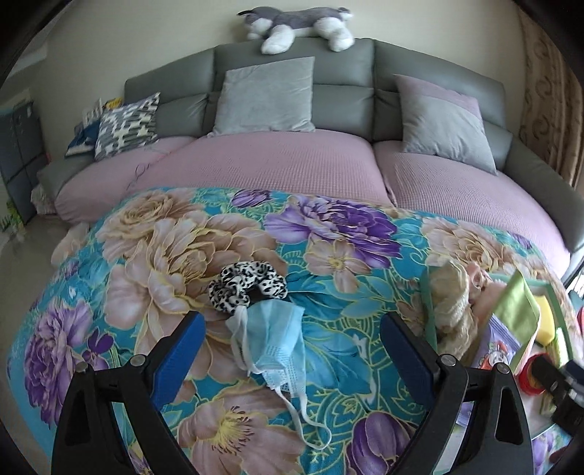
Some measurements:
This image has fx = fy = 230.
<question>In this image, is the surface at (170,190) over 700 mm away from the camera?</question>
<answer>nope</answer>
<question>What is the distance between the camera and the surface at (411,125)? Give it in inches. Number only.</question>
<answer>23.4</answer>
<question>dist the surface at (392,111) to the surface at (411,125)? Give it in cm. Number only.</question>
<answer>19.2</answer>
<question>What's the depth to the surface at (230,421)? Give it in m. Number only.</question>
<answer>0.149</answer>
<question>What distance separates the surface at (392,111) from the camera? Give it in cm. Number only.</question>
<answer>71.8</answer>
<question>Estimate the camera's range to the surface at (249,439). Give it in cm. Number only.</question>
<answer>13.8</answer>
